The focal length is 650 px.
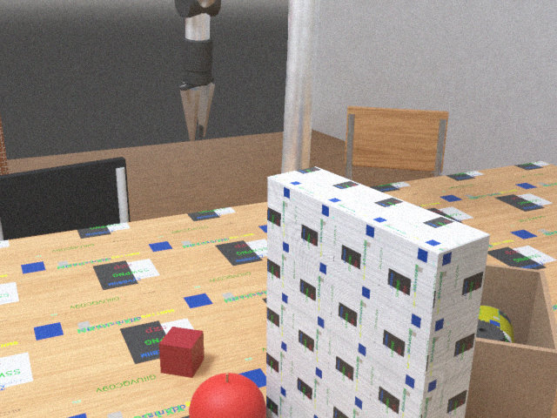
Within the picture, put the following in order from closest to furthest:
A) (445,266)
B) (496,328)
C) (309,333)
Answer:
(445,266), (309,333), (496,328)

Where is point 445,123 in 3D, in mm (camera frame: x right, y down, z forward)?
(692, -356, 2704)

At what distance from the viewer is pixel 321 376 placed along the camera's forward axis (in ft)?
2.017

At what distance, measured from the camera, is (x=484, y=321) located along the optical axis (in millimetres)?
785

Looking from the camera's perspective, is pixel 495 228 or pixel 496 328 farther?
pixel 495 228

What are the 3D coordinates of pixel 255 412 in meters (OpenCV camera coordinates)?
(-0.024, 0.211, 0.675)

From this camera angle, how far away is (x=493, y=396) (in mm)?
706

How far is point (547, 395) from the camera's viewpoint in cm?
68.9

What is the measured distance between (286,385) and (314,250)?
0.170m

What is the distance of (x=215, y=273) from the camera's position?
1.093 metres

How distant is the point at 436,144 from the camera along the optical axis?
2.751 m

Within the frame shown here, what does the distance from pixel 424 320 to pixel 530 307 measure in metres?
0.440

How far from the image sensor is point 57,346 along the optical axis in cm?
88.5

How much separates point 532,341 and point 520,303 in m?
0.053

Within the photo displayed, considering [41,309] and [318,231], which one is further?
[41,309]

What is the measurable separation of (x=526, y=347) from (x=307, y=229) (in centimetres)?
28.1

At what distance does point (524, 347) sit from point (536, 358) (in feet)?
0.055

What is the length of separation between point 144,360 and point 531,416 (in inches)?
18.67

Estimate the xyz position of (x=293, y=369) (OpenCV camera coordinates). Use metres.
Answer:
(0.015, 0.161, 0.653)

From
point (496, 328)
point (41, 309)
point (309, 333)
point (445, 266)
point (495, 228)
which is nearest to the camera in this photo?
point (445, 266)

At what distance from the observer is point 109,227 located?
1.273m

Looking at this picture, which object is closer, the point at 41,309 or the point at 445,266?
the point at 445,266

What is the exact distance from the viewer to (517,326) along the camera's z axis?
878 mm
